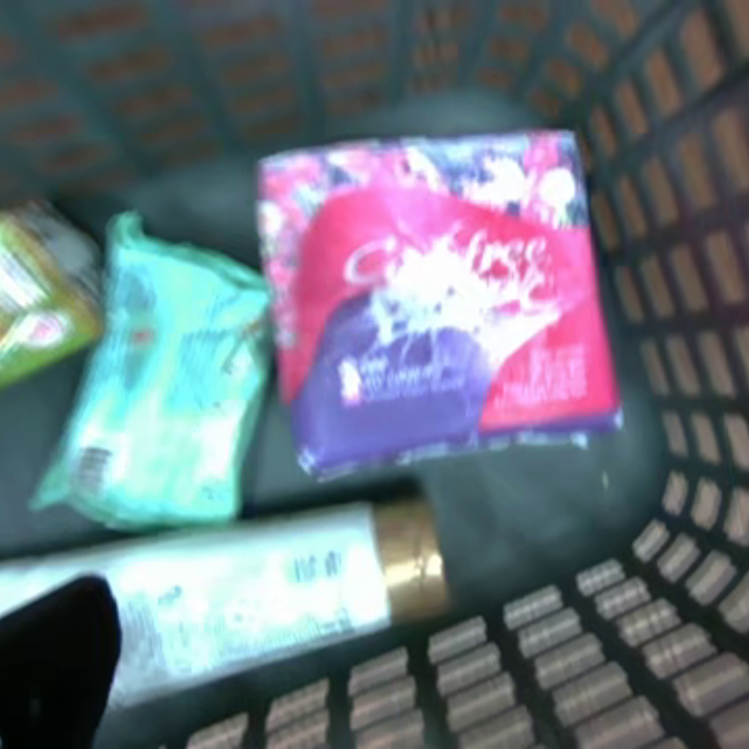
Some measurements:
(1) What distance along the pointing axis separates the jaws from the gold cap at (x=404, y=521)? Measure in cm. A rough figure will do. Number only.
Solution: 15
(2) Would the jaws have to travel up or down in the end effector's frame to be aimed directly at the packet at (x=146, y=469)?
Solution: down
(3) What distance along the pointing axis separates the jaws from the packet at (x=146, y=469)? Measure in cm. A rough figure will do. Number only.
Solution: 16
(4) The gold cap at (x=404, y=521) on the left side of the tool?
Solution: Yep
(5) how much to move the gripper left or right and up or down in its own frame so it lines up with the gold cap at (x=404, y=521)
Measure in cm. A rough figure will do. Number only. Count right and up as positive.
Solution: [-2, -10]
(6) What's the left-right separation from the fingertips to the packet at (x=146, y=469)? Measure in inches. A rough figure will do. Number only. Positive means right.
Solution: -5
